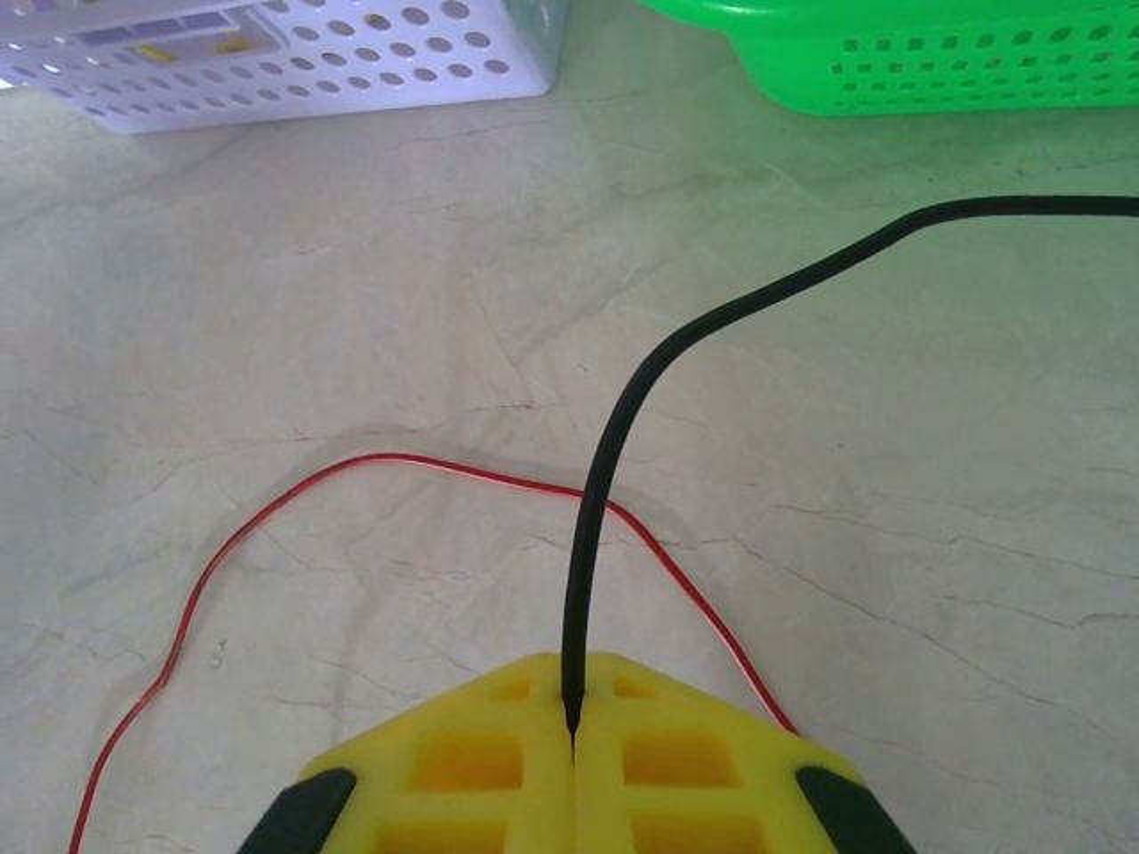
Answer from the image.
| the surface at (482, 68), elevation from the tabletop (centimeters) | 2.4 |
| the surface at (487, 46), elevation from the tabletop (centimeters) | 3.6 |
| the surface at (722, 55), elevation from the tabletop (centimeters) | 0.0 |
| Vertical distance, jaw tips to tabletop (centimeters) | 12.9 |
